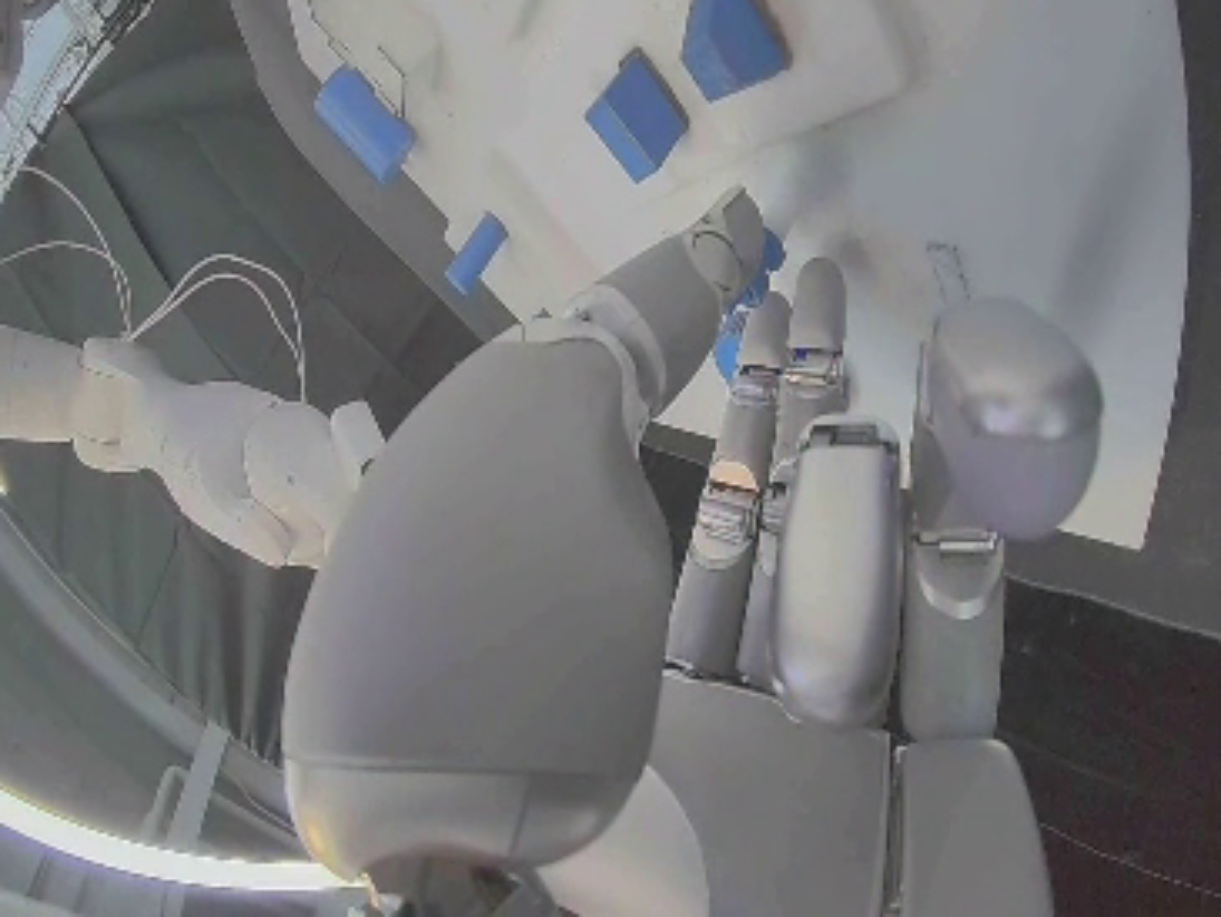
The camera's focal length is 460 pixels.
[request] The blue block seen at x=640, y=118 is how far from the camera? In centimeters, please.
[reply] 10.5 cm
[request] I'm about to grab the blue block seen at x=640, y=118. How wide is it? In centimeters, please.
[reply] 2.0 cm
